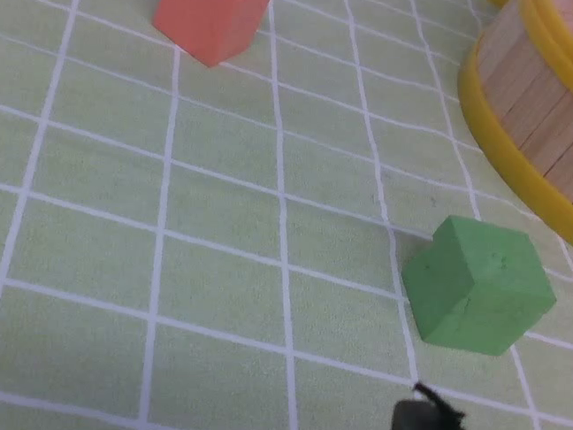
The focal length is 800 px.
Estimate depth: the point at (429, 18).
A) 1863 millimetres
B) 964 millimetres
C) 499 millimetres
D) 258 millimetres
C
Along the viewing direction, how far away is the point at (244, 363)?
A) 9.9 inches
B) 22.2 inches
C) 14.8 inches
A
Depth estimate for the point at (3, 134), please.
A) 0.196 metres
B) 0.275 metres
B
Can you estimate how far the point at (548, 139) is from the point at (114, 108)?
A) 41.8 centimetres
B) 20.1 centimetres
B
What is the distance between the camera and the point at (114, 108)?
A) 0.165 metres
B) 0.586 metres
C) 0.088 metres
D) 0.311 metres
D
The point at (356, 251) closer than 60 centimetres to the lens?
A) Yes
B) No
A
